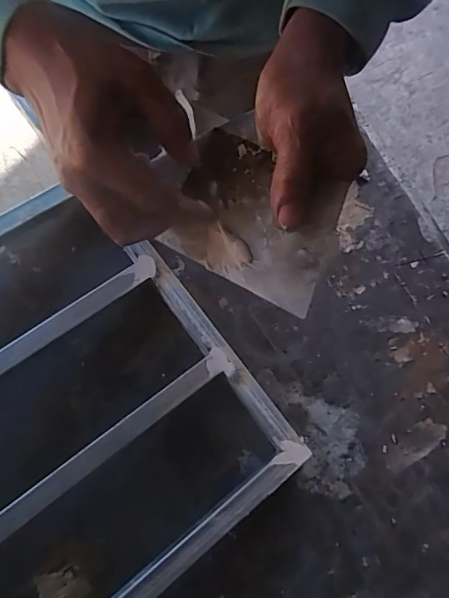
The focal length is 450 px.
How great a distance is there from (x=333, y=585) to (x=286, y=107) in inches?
16.02

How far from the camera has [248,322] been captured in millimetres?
456

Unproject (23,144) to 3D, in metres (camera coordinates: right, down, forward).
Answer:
(-0.565, -0.435, 1.266)

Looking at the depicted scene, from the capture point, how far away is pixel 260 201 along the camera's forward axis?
11.91 inches

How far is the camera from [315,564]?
1.356 ft

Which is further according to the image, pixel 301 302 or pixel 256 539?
pixel 256 539

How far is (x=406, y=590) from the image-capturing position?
410 mm

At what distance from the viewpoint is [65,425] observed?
0.432m

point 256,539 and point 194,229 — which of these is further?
point 256,539

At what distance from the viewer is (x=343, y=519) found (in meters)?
0.423

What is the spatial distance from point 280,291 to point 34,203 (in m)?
0.275

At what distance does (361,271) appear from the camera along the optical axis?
467 mm

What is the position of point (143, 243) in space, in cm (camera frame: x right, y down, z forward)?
(-8.0, -5.5, 44.3)

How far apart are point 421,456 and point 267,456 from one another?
5.86 inches

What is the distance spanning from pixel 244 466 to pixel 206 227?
24.0 cm

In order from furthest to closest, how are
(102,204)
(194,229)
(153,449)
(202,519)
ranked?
(153,449)
(202,519)
(194,229)
(102,204)

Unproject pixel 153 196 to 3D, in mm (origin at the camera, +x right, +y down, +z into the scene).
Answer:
(-45, -65, 284)

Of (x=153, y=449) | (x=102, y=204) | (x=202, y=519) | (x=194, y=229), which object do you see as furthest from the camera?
(x=153, y=449)

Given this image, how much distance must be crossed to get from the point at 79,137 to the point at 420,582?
466mm

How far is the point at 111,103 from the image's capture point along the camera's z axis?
0.263 meters

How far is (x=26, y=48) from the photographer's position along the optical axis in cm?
26.5

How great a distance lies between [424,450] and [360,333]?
0.415 ft
